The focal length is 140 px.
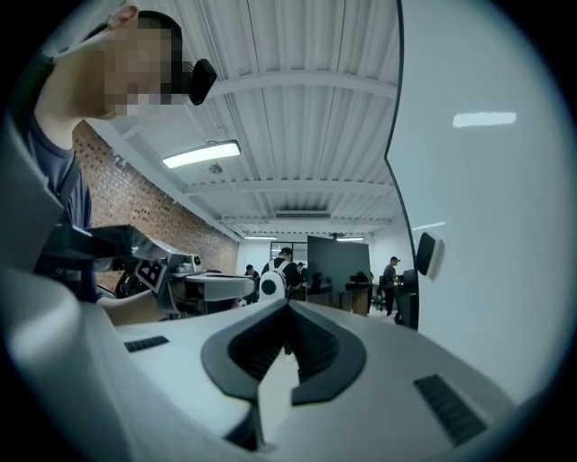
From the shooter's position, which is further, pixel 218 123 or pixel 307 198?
pixel 307 198

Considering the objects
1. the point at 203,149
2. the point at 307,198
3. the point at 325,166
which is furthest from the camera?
the point at 307,198

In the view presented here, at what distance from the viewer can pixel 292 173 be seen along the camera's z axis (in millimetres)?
2407

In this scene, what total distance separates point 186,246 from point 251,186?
2.074 meters

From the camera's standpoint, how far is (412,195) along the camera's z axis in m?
0.345

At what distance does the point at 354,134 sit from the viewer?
5.072 ft

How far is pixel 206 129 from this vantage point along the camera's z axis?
4.806 feet

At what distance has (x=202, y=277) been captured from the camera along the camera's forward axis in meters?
0.186

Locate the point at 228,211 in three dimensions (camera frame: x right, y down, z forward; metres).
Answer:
(-1.802, -0.527, 3.920)

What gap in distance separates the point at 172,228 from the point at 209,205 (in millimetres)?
1365

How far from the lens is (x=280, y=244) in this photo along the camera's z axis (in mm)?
4592

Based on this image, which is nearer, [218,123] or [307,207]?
[218,123]

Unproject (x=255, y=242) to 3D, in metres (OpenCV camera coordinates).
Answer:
(-1.176, 0.475, 4.830)

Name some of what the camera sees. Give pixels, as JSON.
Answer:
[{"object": "eraser", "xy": [424, 254]}]

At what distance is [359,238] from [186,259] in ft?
16.395

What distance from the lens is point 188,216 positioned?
284.6cm

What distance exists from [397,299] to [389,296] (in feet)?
8.652

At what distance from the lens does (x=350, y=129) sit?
1477 mm
